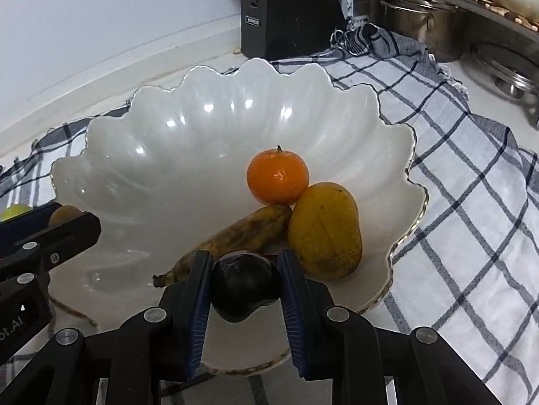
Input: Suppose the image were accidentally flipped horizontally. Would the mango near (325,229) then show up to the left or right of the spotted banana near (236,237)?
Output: left
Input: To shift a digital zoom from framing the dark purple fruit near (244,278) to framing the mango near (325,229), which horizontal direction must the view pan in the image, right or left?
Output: right
